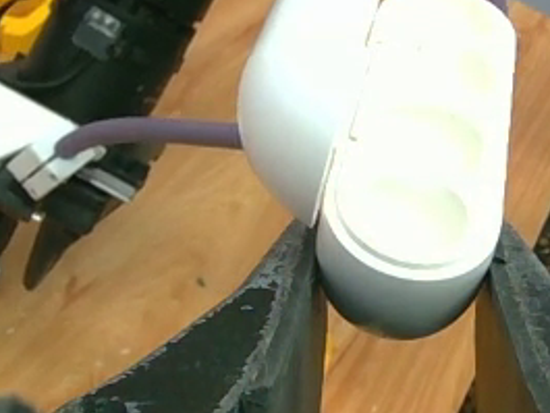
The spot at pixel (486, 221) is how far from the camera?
115 mm
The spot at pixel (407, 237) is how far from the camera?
111 mm
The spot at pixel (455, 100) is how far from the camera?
122 mm
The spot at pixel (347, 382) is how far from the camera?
478 mm
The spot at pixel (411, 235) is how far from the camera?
111 mm
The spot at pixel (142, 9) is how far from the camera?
366 mm
